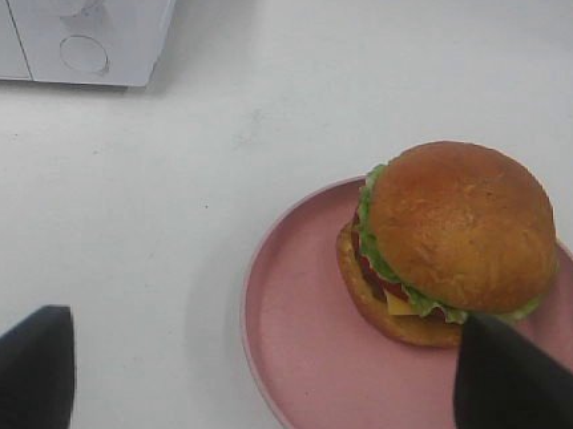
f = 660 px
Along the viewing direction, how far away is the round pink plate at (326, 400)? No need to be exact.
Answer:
Maybe 0.36m.
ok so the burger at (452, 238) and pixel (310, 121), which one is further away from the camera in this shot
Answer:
Pixel (310, 121) is more distant.
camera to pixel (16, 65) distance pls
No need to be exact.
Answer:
The depth is 0.51m.
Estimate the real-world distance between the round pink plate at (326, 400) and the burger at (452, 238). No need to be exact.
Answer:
About 0.12m.
